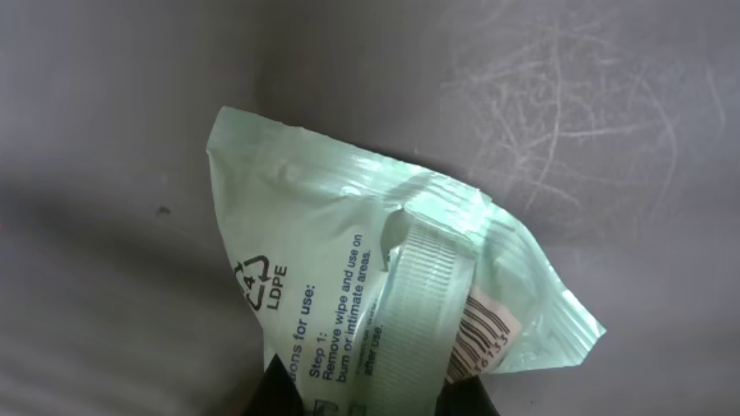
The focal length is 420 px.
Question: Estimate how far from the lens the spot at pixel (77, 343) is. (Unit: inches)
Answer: 4.6

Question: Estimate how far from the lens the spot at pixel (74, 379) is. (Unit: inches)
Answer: 4.8

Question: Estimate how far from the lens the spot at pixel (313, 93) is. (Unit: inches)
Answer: 3.6

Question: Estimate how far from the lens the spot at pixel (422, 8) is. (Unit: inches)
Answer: 3.4

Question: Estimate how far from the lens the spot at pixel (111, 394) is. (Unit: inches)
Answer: 4.7

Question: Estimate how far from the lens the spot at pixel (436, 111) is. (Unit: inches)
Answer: 3.6

